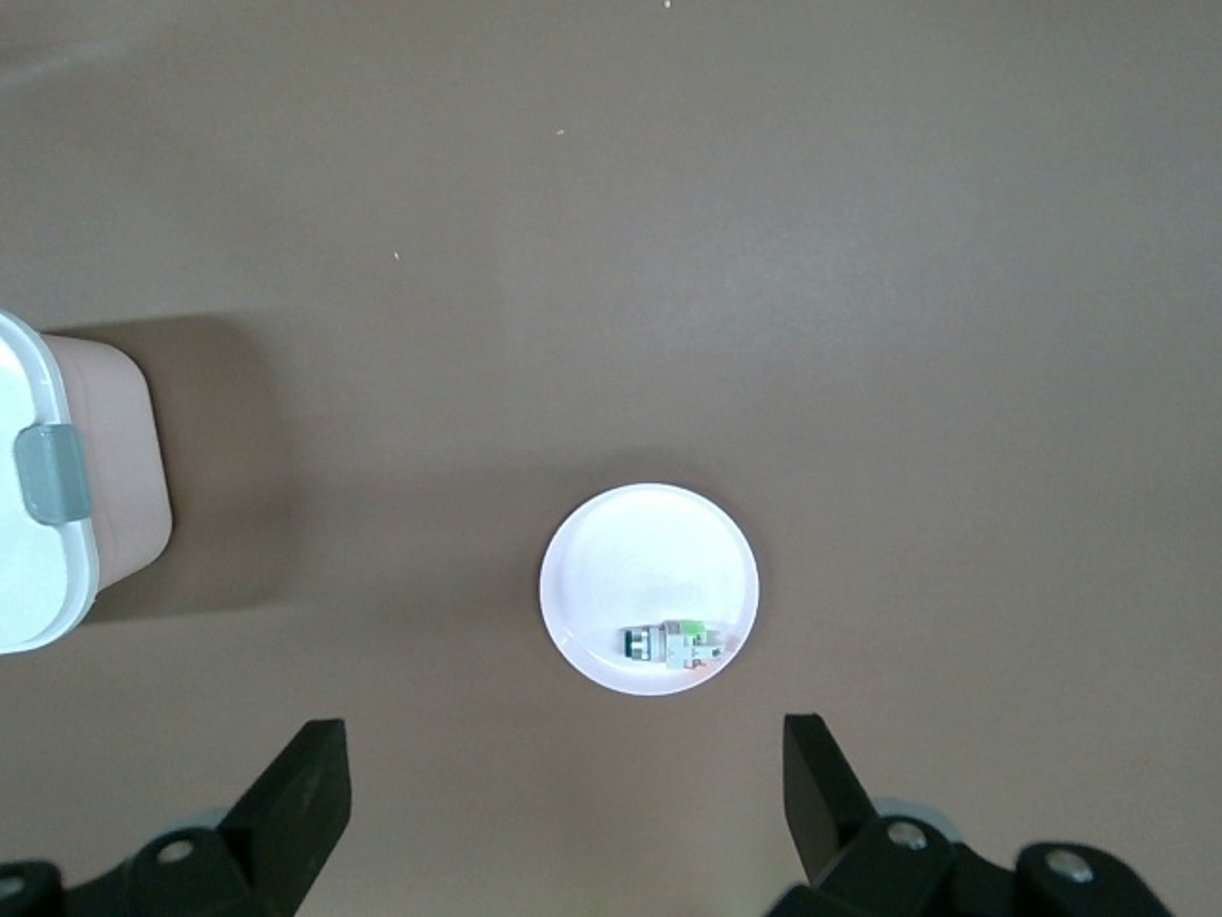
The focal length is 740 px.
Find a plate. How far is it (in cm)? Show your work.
Location: (642, 554)
Edges: (541, 589), (758, 589)
Apparent size = 758 - 541 = 217 px
True size ≈ 18.4 cm
Distance from the camera = focal length * true size / apparent size = 740 * 18.4 / 217 = 62.7 cm
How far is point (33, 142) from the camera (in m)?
0.60
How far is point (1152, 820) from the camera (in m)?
0.65
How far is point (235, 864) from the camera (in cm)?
10.6
